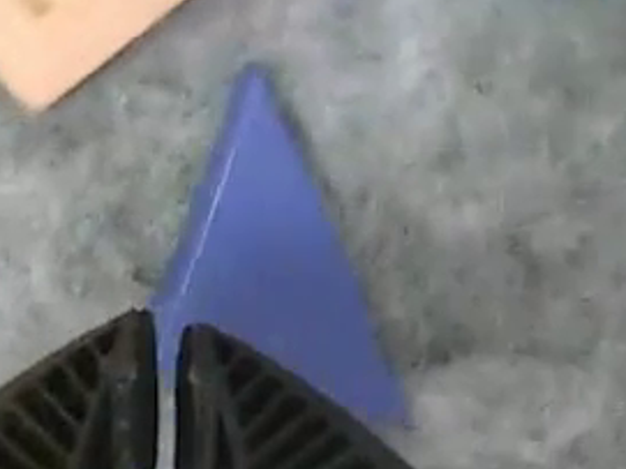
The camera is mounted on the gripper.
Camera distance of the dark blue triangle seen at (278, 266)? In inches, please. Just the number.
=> 6.3
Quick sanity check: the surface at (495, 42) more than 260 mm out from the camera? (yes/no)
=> No
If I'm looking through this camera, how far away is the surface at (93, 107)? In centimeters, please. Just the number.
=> 15.0
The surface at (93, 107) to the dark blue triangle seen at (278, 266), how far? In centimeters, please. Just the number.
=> 3.7
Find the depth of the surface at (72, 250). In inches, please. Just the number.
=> 6.1
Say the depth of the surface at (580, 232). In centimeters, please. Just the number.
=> 18.7
